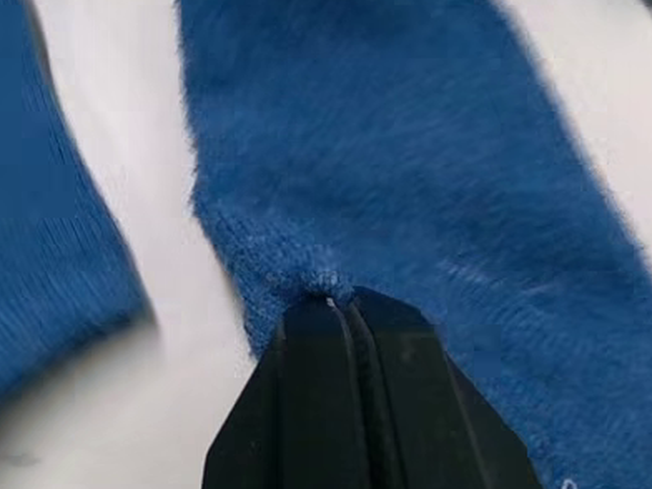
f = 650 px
Question: the spot at (439, 280) further than 10 inches from cam
Answer: no

Question: Depth reading at the spot at (511, 395) (inches)? A rough figure will do. Say it as you would aloud.
Answer: four inches

Question: Give me the range from the camera to the spot at (83, 390). (Unit: inches) A rough figure will do. Say it as you would aloud.
Answer: four inches

Question: Which is nearer to the camera, would you say: the spot at (473, 10) or the spot at (395, 261)?
Answer: the spot at (395, 261)

Question: Determine the distance from the spot at (83, 390) to the spot at (473, 10). (Unit: inches) A rough figure will do. Say it as you would aloud.
Answer: five inches

Question: Depth estimate for the spot at (87, 315), please. (Unit: inches) A rough figure will do. Say it as you would aloud.
Answer: four inches

Question: How far is the spot at (511, 395) from the spot at (524, 484) (inches)? A rough figure will do. Say it as you would aloud.
Answer: two inches

Question: Does the spot at (524, 484) sit beyond the 5 inches mark from the camera?
Answer: no

